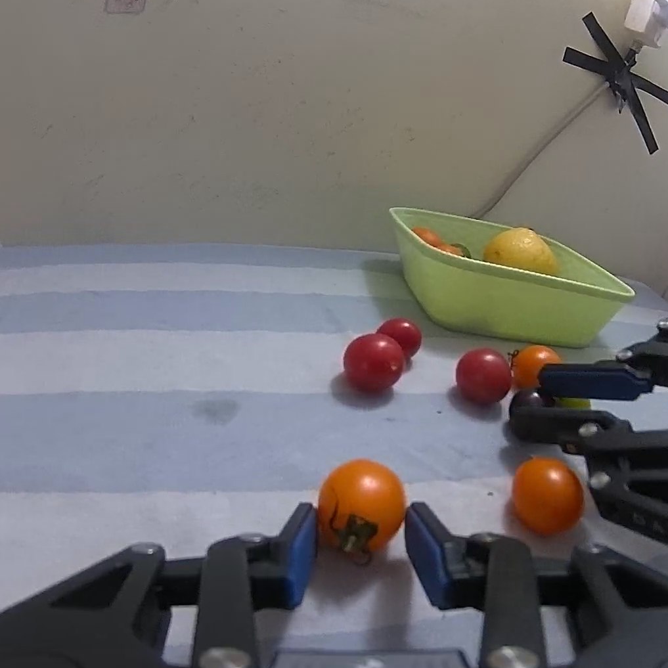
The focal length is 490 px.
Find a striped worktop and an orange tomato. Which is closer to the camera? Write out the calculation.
Striped worktop: at (95, 410), depth ≈ 20.1 cm
Orange tomato: at (361, 505), depth ≈ 15.0 cm
Comparison: 15.0 < 20.1
Closer: orange tomato
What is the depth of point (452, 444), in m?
0.233
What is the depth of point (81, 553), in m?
0.144
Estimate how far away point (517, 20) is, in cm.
36.6
